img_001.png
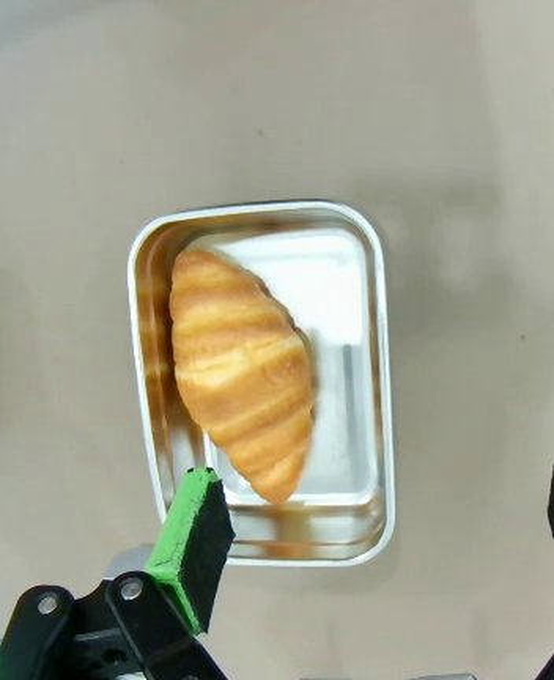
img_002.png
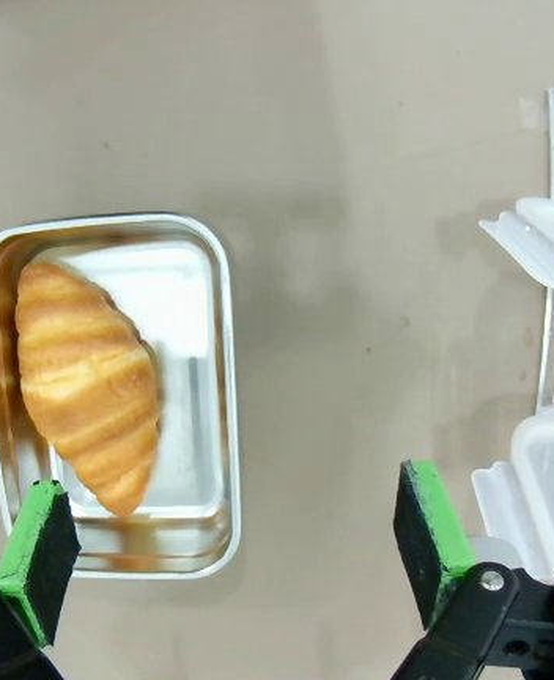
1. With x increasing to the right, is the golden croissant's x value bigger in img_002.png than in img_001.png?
No.
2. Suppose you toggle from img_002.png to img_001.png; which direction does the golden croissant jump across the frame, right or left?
Right.
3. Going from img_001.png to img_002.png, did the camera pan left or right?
Right.
